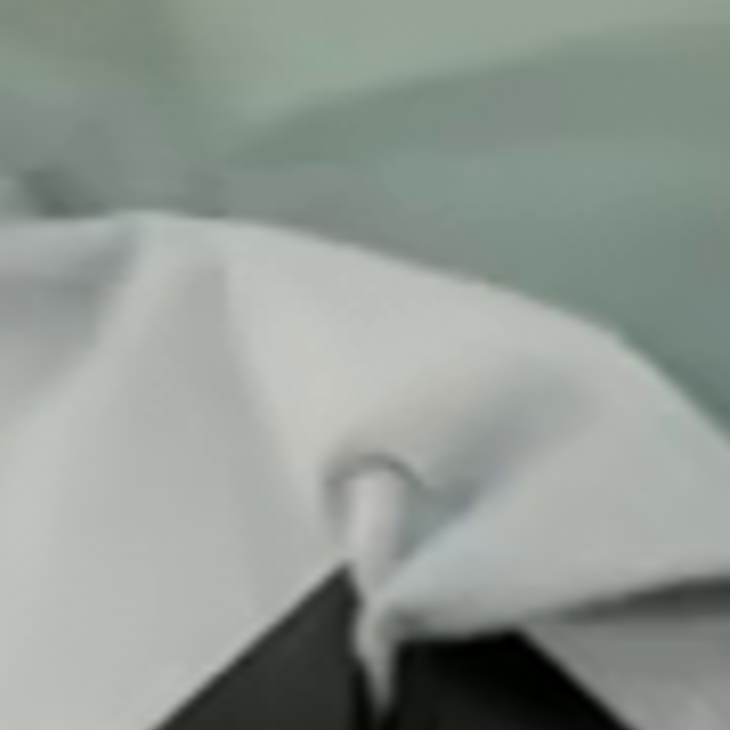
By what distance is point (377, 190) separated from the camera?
0.196 meters

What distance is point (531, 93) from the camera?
7.13 inches

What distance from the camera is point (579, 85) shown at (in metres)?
0.178

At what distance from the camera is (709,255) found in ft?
0.588

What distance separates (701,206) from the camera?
0.177 m

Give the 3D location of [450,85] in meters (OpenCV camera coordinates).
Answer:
(0.009, -0.028, 0.185)

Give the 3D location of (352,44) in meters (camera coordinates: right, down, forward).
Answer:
(-0.001, -0.033, 0.189)

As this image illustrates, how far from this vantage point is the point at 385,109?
0.625ft

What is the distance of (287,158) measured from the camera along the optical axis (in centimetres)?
19.9

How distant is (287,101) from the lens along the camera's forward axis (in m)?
0.196

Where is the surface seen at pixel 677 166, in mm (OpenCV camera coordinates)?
(30, -19, 177)

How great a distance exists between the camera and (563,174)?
184mm
